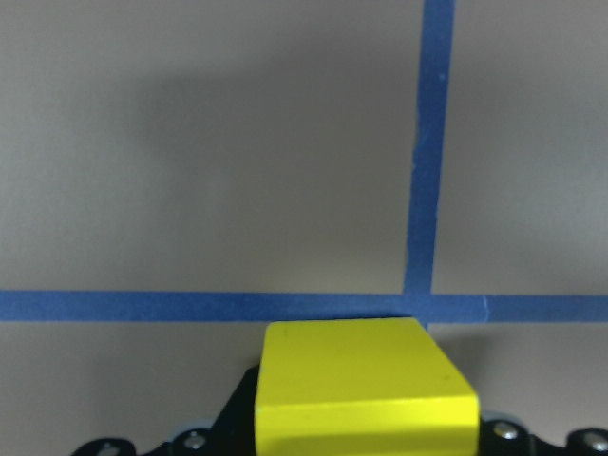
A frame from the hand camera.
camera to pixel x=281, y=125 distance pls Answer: Somewhere near 0.142 m.
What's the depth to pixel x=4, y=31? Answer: Roughly 0.132 m.
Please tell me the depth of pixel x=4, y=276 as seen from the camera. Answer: 0.143 m from the camera.
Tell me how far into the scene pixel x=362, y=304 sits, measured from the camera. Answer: 0.157 m.
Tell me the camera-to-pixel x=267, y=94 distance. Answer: Depth: 0.140 m.
